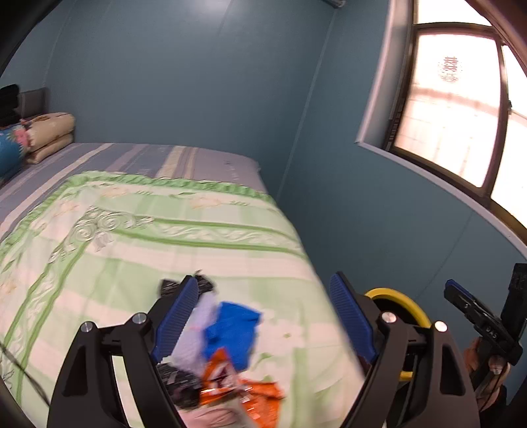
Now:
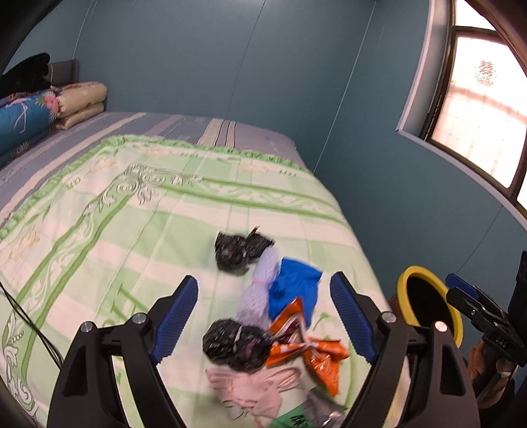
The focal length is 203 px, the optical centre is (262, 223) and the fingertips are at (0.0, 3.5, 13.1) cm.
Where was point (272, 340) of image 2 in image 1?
[206, 382]
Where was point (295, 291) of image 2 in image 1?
[229, 336]
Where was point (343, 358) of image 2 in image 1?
[280, 398]
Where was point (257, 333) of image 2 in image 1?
[188, 378]
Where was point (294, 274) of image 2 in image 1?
[230, 318]
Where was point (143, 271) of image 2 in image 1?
[100, 317]
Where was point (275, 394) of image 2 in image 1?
out of view
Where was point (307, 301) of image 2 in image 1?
[240, 346]
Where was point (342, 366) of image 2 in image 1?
[284, 404]
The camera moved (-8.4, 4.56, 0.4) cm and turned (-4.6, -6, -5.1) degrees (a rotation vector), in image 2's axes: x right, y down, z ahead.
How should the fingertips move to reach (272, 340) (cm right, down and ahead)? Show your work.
Same point in image 1: (206, 382)
Lens distortion: too large to triangulate
Estimated depth ~ 20.2 cm
Right of the camera ~ 1.1 cm
Down from the camera ~ 13.2 cm
From the fingertips = (right, down, depth) - fingertips = (1.1, 13.2, 20.2) - (0.0, 3.5, 13.1) = (1.1, 9.7, 7.1) cm
Would the fingertips close on that exact spot? no
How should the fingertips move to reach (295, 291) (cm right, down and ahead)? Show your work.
Same point in image 1: (229, 336)
Lens distortion: too large to triangulate
Estimated depth ~ 28.5 cm
Right of the camera ~ 4.9 cm
Down from the camera ~ 10.0 cm
From the fingertips = (right, down, depth) - fingertips = (4.9, 10.0, 28.5) - (0.0, 3.5, 13.1) = (4.9, 6.5, 15.4) cm
Would the fingertips close on that exact spot? no
